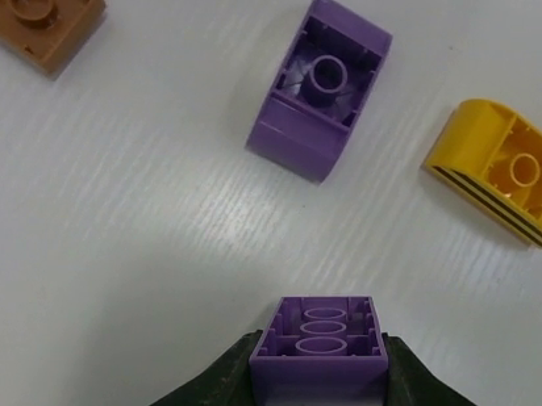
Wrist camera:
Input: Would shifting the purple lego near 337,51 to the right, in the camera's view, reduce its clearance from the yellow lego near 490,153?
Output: yes
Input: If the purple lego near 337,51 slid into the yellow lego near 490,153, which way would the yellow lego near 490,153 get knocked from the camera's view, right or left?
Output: right
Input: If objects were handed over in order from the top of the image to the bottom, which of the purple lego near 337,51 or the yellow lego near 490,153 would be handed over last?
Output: the yellow lego
